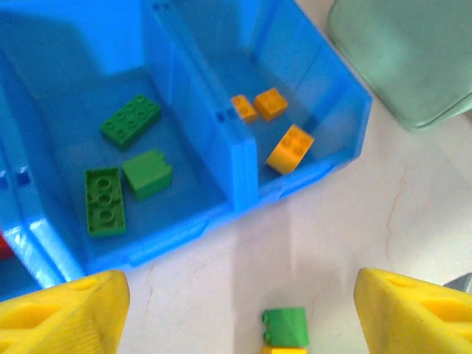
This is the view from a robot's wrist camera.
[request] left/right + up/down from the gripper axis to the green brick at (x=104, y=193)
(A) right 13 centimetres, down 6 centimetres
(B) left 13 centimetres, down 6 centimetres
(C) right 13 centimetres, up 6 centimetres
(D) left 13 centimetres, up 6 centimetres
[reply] B
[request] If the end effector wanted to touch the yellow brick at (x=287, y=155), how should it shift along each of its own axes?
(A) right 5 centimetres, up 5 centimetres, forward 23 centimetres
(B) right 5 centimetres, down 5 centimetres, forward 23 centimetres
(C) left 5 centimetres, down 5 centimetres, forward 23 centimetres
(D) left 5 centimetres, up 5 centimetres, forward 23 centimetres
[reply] B
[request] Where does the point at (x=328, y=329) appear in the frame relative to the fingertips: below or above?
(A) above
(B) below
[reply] B
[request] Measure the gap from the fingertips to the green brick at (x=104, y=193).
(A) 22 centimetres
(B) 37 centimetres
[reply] A
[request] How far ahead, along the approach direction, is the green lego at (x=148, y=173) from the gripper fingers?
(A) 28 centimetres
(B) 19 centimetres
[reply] B
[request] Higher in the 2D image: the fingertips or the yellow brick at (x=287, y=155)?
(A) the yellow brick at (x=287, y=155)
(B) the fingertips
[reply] A
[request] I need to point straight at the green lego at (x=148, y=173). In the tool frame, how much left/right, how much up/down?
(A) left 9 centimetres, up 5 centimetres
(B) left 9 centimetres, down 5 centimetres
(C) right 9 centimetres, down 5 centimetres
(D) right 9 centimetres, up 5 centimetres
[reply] B
